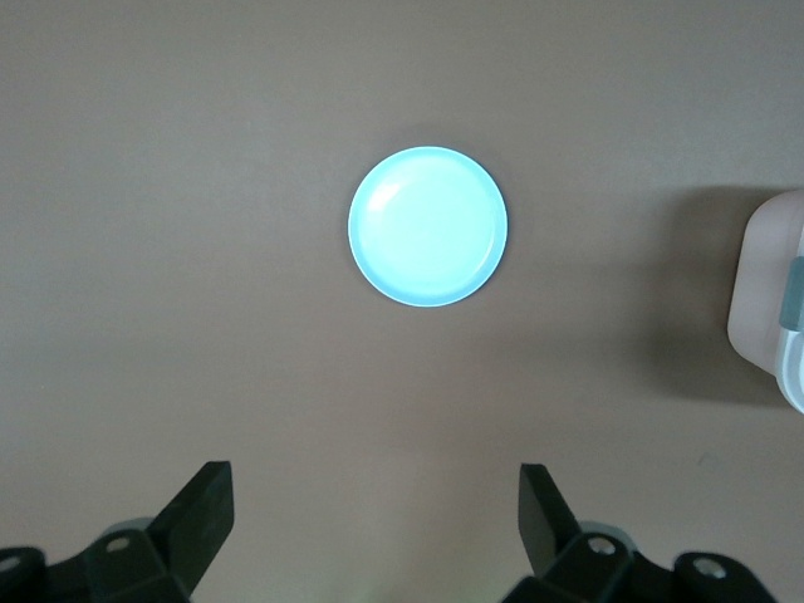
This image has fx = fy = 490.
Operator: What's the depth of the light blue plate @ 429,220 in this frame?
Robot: I'd estimate 0.572m.
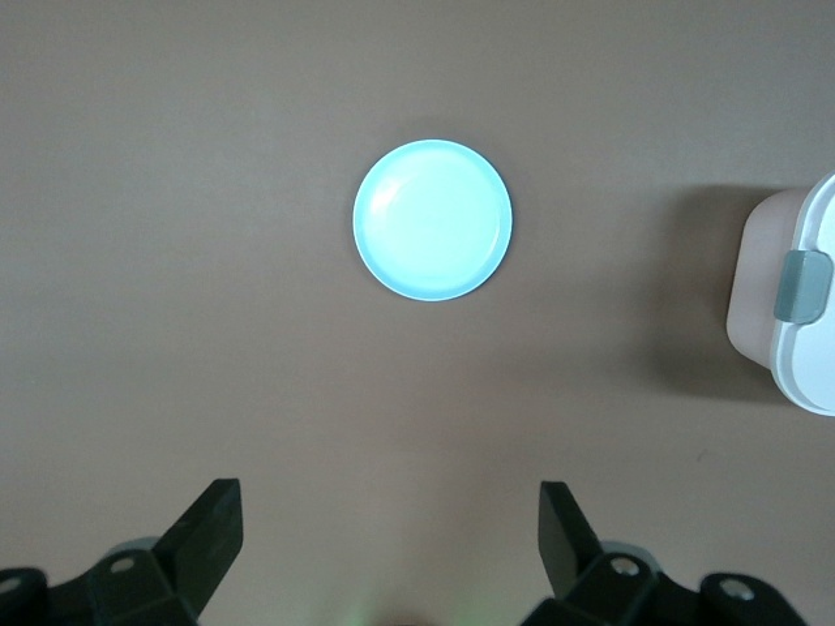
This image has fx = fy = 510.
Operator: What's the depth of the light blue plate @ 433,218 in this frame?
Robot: I'd estimate 0.594m.
